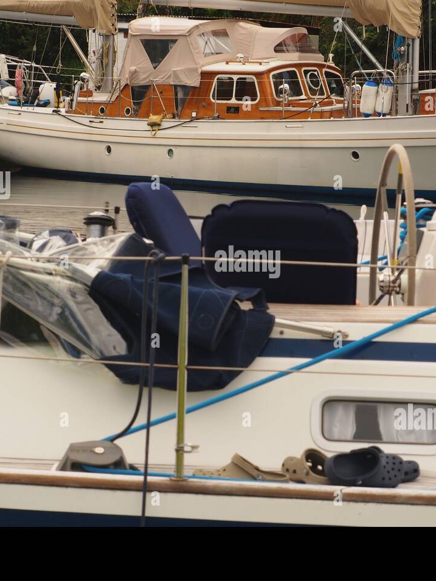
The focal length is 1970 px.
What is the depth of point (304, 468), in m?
8.961
